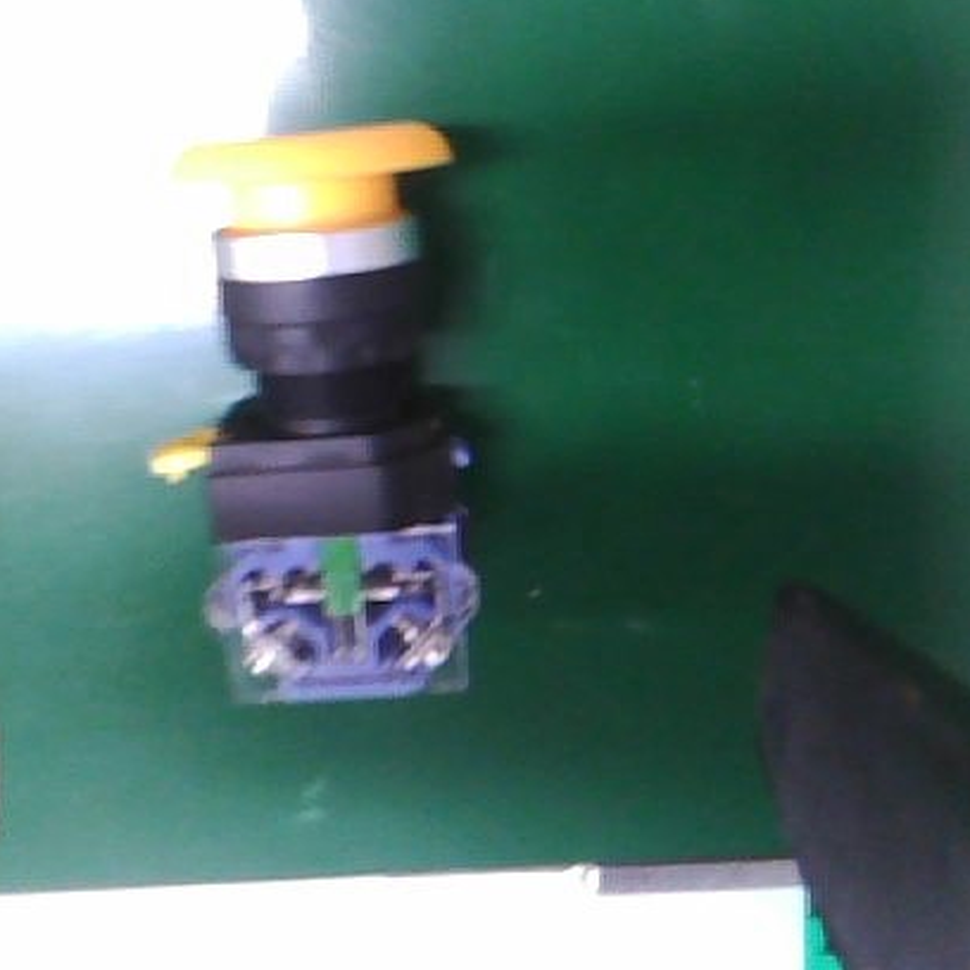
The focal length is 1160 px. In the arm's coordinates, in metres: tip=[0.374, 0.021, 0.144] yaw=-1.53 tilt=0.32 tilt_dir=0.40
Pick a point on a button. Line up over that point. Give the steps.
Button: pixel (326, 448)
Where the gripper would land: (427, 561)
Gap right in the image: about -0.013 m
Gap up in the image: about 0.019 m
Image right, in the arm's axes = (cos(yaw), sin(yaw)) = (cos(-1.53), sin(-1.53)) = (0.041, -0.999)
Image up, in the arm's axes = (-sin(yaw), cos(yaw)) = (0.999, 0.041)
Move = gap right * image right + gap up * image up = -0.013 * (0.041, -0.999) + 0.019 * (0.999, 0.041) = (0.018, 0.014) m
Goal = tip + move = (0.374, 0.021) + (0.018, 0.014) = (0.392, 0.035) m
Distance to move = sqrt(0.018^2 + 0.014^2) = 0.023 m
Lined up before the move (within 0.02 m)? 0.023 >= 0.02, so no
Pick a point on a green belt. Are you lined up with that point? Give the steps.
Green belt: pixel (752, 305)
Where the gripper would land: (427, 561)
Gap right in the image: about 0.051 m
Gap up in the image: about 0.037 m
Image right, in the arm's axes = (cos(yaw), sin(yaw)) = (cos(-1.53), sin(-1.53)) = (0.041, -0.999)
Image up, in the arm's axes = (-sin(yaw), cos(yaw)) = (0.999, 0.041)
Move = gap right * image right + gap up * image up = 0.051 * (0.041, -0.999) + 0.037 * (0.999, 0.041) = (0.039, -0.049) m
Goal = tip + move = (0.374, 0.021) + (0.039, -0.049) = (0.413, -0.028) m
Distance to move = sqrt(0.039^2 + (-0.049)^2) = 0.063 m
Lined up (within 0.02 m)? 0.063 >= 0.02, so no
